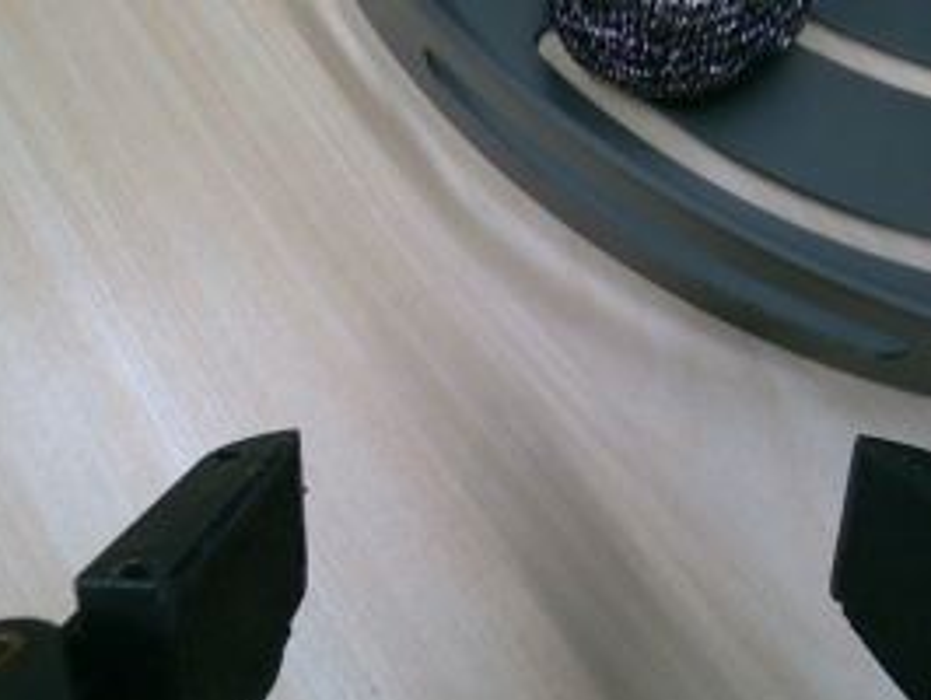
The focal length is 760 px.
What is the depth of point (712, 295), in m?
0.162
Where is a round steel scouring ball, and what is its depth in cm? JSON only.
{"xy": [673, 47], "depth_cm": 15.5}
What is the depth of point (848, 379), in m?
0.166
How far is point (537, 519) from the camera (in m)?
0.166
